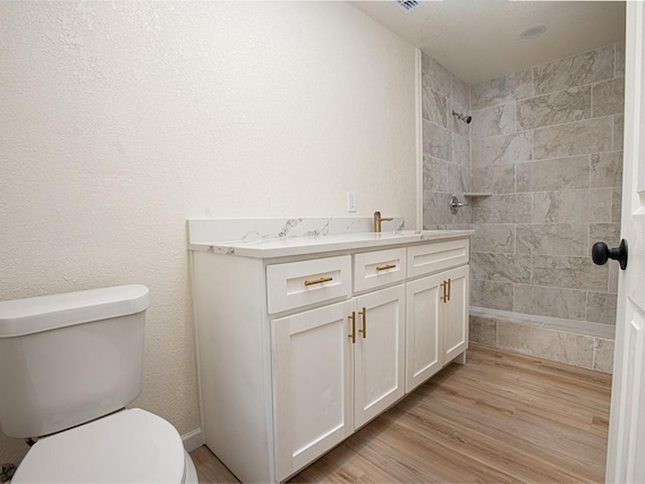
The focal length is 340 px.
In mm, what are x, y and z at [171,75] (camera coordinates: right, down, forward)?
(-597, -661, 1350)

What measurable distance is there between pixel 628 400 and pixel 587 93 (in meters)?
2.83

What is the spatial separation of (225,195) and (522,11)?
2.13m

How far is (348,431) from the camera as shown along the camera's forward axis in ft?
4.46

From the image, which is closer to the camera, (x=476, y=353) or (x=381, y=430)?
(x=381, y=430)

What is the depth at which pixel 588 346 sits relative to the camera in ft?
7.05

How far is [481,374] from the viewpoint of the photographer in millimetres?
2106

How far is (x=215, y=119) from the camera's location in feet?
4.84

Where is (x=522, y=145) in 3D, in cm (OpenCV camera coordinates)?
(173, -84, 289)

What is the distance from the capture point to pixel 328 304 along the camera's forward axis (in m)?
1.27

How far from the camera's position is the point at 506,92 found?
2.96 meters

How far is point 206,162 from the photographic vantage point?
4.78 ft

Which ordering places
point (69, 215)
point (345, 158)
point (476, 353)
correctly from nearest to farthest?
point (69, 215) → point (345, 158) → point (476, 353)

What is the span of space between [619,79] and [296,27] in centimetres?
241

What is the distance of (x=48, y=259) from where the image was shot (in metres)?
1.12

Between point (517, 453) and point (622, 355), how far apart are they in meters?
0.99

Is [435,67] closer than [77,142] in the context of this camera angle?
No

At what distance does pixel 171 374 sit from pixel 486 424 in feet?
4.76

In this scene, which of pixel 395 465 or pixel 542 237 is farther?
pixel 542 237

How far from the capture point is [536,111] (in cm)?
280

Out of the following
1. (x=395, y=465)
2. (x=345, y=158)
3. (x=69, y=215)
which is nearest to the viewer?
(x=69, y=215)

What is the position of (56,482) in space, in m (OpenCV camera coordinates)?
(-0.57, 0.51, 0.73)

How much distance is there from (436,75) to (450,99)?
26cm
